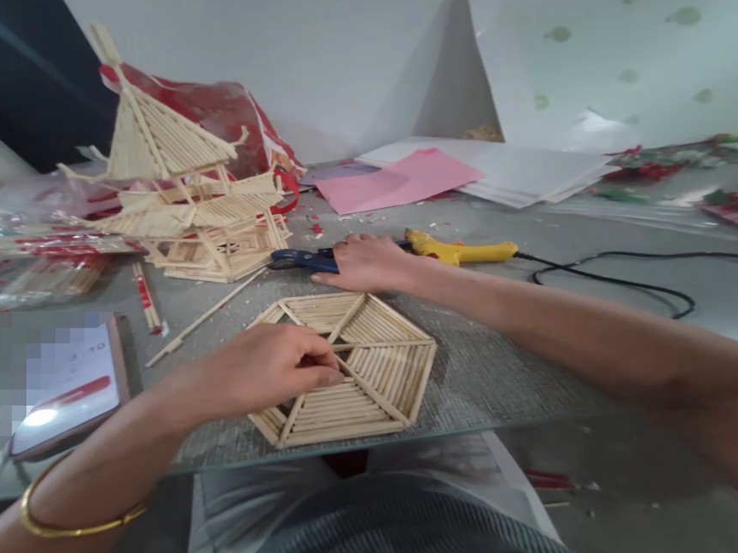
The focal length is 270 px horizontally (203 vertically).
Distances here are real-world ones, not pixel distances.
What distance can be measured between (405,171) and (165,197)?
0.484m

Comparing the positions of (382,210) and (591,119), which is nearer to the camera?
(382,210)

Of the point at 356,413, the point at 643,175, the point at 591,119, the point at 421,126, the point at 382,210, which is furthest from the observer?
the point at 421,126

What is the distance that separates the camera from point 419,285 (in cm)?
24.2

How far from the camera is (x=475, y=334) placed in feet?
0.860

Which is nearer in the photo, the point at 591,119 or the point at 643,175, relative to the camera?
the point at 643,175

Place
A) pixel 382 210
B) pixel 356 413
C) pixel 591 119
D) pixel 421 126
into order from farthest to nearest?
1. pixel 421 126
2. pixel 591 119
3. pixel 382 210
4. pixel 356 413

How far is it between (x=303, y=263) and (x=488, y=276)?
0.686 ft

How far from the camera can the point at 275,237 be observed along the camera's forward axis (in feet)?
1.180

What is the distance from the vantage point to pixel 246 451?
0.170m

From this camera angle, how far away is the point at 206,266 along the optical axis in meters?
0.301

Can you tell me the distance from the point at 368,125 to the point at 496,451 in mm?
1029

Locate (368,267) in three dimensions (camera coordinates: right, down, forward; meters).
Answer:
(-0.002, -0.012, 0.269)

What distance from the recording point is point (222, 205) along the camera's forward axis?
0.292 metres

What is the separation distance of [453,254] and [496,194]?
0.252 meters

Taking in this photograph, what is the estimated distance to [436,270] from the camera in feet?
0.804

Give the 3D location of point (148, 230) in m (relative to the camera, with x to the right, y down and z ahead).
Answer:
(-0.235, -0.066, 0.264)

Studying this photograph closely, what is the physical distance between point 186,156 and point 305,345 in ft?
0.868

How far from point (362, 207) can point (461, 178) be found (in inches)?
8.36

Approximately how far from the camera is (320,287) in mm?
323

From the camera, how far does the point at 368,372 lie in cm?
21.8

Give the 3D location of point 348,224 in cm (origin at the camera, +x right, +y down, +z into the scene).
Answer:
(-3.7, -11.9, 46.6)
